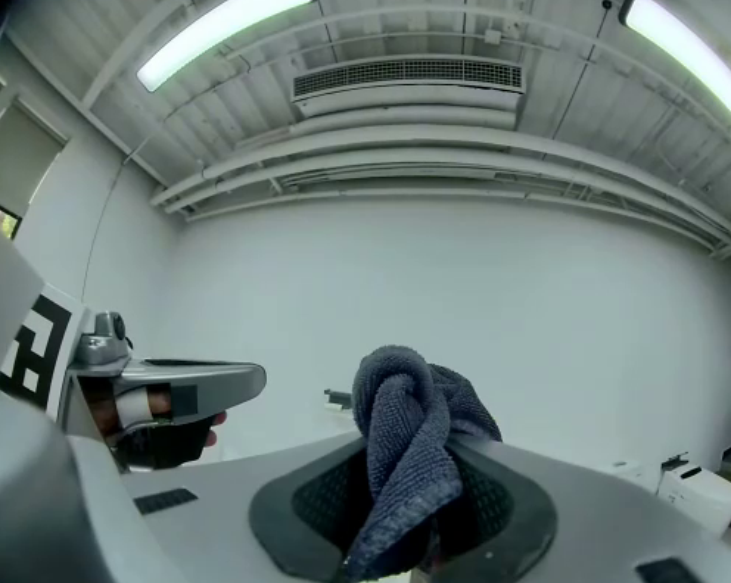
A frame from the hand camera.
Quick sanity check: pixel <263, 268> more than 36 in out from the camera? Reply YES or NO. YES
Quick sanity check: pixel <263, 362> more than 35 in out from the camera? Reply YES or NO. YES
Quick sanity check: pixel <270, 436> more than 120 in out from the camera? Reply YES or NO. NO
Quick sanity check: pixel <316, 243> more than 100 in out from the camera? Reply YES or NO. NO
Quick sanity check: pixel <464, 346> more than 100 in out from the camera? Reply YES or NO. NO
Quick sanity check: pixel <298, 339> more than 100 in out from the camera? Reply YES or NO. NO
